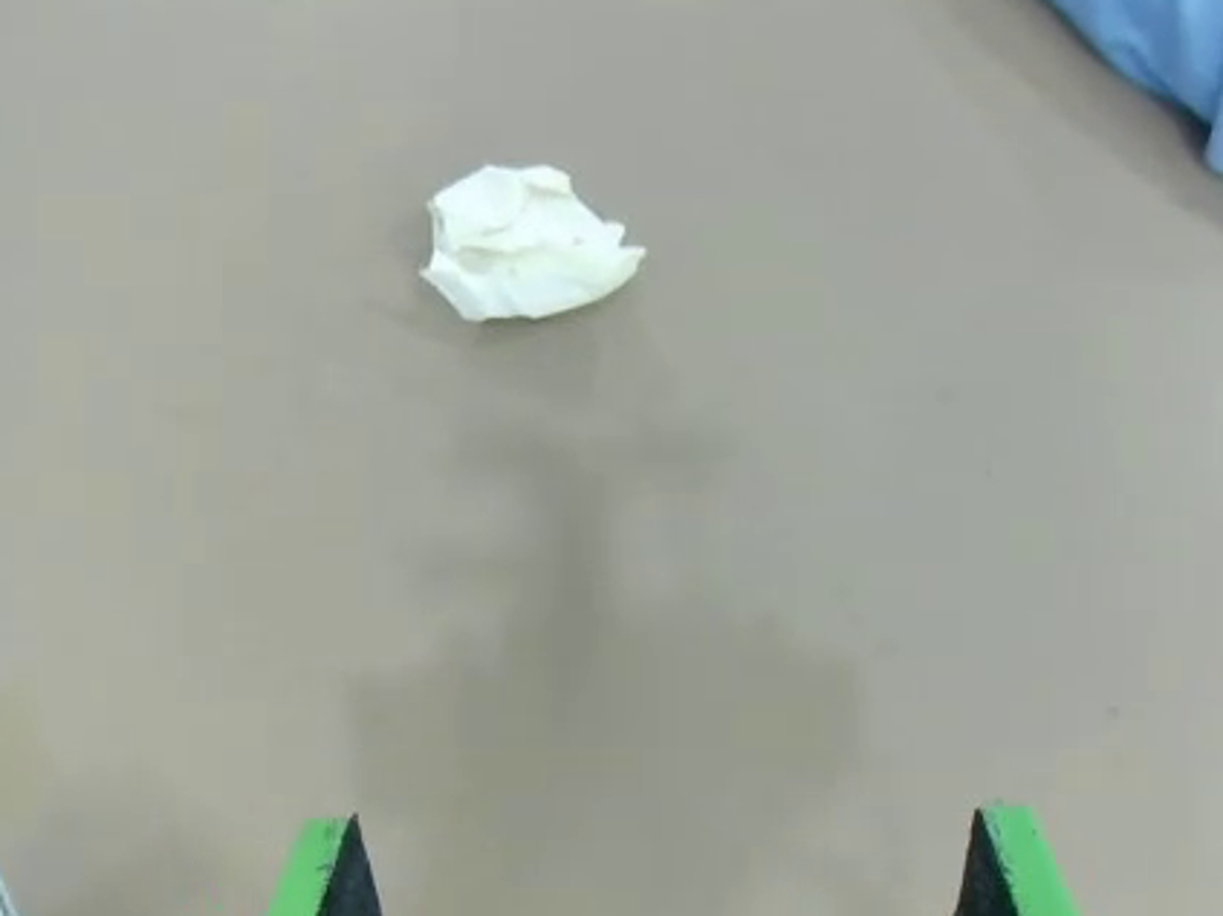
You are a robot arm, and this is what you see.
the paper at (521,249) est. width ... 2.4 in
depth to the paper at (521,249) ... 12.6 in
